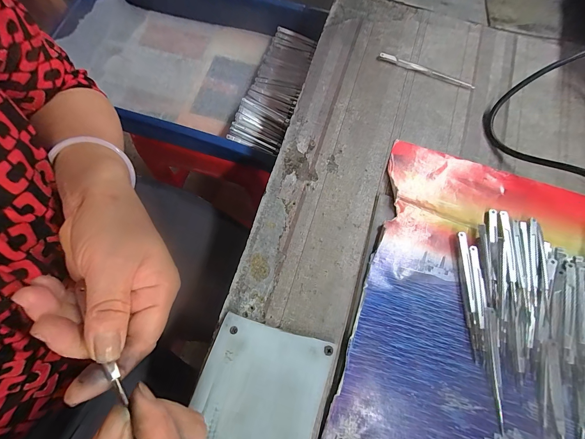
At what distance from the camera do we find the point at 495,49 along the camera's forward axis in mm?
321

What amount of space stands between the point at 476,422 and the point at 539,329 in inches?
3.53

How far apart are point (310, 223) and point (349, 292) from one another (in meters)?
0.071

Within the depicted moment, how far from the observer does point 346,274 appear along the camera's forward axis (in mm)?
248

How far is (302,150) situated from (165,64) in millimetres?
380

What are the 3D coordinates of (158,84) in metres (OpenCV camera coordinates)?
(-0.233, -0.234, 0.482)

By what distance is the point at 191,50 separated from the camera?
0.500m

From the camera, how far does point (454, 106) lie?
0.299 meters

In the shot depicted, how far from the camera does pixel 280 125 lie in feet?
1.343

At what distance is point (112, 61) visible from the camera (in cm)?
48.9

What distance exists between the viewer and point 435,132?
28.8 cm

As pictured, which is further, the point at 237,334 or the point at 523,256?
the point at 523,256

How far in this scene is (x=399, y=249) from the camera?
0.253m

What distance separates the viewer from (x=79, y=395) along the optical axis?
0.153 meters

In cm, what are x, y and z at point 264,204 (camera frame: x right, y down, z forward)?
(-2.6, -1.4, 26.0)

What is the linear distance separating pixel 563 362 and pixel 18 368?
42.8 centimetres

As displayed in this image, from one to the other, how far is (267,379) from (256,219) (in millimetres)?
131

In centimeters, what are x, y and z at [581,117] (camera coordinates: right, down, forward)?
(31.5, -11.1, 30.2)

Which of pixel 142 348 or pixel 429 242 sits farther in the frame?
pixel 429 242

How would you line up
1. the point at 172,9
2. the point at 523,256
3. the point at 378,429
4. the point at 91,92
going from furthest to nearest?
the point at 172,9
the point at 91,92
the point at 523,256
the point at 378,429

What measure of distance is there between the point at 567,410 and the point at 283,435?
22.4cm

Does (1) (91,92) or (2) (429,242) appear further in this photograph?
(1) (91,92)

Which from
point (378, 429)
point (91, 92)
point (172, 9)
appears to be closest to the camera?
point (378, 429)
